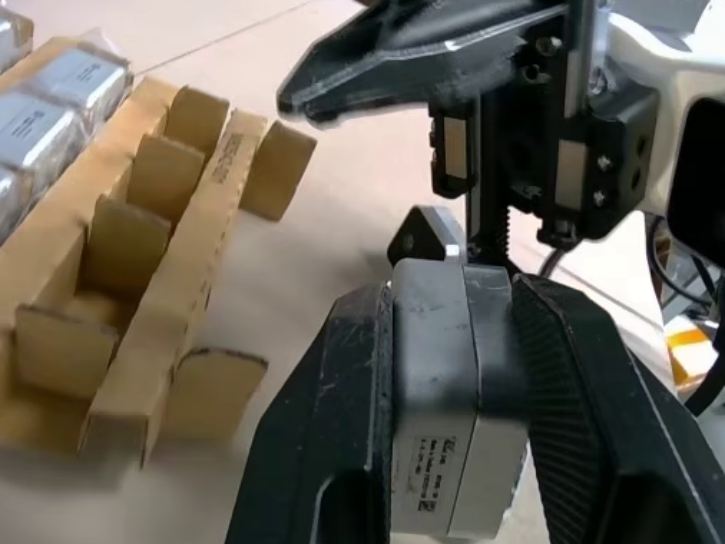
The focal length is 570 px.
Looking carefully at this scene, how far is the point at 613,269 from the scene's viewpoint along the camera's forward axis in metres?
0.417

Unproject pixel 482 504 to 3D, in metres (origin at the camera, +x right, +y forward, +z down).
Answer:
(0.020, 0.096, 0.040)

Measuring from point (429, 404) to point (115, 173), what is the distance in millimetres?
182

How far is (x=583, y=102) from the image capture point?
0.128m

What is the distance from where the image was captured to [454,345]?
8.9cm

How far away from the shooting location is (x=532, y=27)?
0.383 feet

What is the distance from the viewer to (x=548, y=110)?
0.440 feet

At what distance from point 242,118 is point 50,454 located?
17.1 centimetres

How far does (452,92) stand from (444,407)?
0.192 ft

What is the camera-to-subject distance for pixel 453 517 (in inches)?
3.87

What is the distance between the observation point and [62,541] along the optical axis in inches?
6.24

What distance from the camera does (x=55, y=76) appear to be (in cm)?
22.8

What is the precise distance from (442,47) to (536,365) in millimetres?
58

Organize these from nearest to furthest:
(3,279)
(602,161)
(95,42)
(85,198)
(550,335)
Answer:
(550,335) < (602,161) < (3,279) < (85,198) < (95,42)

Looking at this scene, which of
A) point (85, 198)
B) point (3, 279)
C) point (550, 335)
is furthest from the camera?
point (85, 198)

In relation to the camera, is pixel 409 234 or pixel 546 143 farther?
pixel 409 234

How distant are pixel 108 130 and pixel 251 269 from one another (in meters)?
0.083

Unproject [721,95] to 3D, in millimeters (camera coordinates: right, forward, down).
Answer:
(84, 125, -42)

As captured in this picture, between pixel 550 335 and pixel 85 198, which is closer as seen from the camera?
pixel 550 335

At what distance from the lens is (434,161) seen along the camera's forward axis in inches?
6.63

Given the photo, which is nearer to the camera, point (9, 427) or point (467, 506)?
point (467, 506)

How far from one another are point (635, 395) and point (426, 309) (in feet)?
0.128

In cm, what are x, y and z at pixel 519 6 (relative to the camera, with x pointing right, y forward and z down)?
(3.2, 11.3, -5.5)
